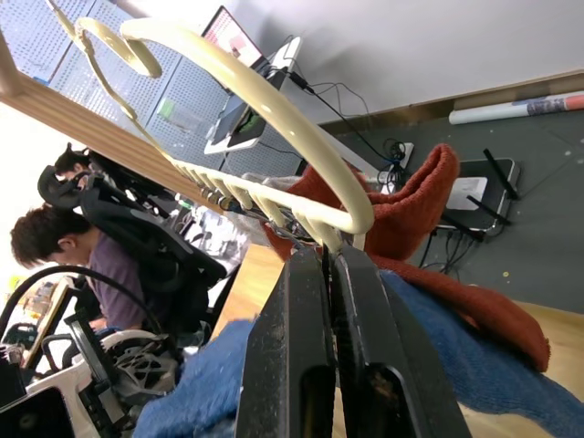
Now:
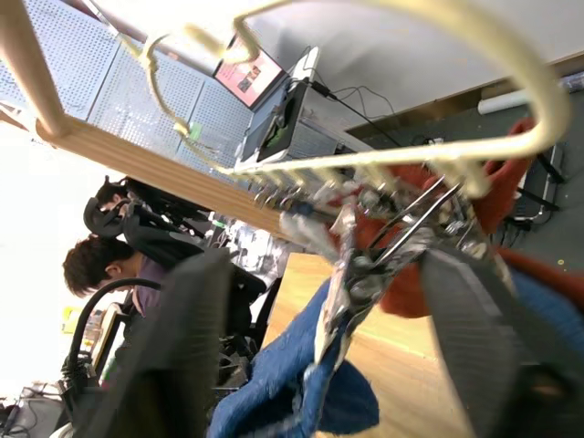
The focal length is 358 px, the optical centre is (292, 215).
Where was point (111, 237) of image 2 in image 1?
[67, 209]
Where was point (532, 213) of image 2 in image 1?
[486, 226]
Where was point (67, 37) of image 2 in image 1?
out of view
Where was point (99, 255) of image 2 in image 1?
[51, 227]
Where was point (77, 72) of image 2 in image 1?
[42, 28]
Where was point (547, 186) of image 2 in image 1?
[502, 201]
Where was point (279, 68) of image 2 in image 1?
[259, 54]
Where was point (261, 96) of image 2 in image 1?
hidden
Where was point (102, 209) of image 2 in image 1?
[60, 178]
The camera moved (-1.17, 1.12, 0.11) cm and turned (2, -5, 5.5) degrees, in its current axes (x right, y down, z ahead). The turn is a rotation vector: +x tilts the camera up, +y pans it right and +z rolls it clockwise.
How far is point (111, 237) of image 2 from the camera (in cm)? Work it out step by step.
In image 1: (67, 209)
Lens distortion: small
Without the rotation = (67, 209) rotated by (-2, 5, -5.5) degrees = (109, 241)
Parallax in y = 241 - 237 = 4 px, too small to triangulate
Estimated depth: about 114.3 cm
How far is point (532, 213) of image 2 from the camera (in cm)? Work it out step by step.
In image 1: (486, 226)
Lens distortion: small
Without the rotation = (486, 226) rotated by (-2, 5, -5.5) degrees = (529, 218)
Parallax in y = 218 - 213 = 5 px, too small to triangulate
Estimated depth: about 101.0 cm
